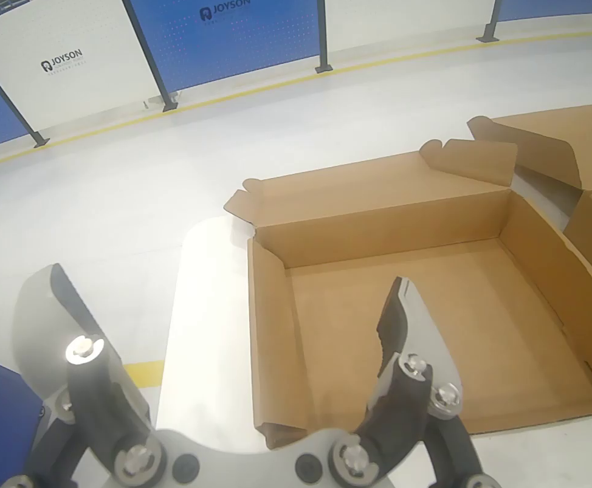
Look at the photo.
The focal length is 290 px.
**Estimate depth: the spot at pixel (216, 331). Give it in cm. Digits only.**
34.8

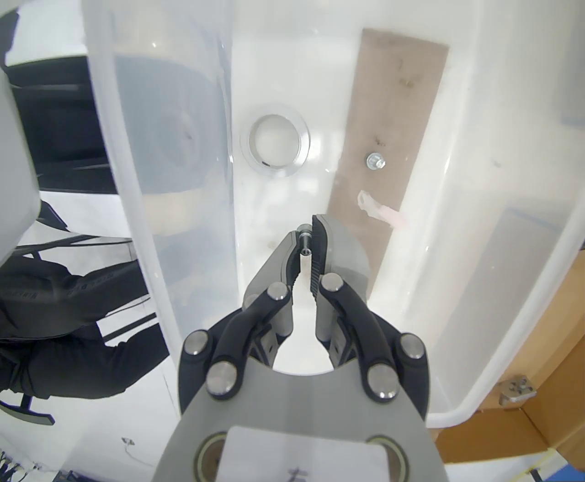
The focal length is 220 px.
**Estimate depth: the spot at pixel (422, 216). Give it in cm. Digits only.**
18.7

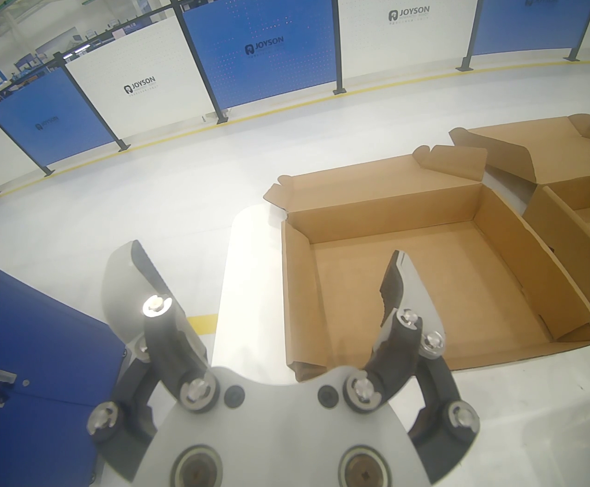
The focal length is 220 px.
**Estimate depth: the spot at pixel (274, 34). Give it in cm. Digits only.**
218.0

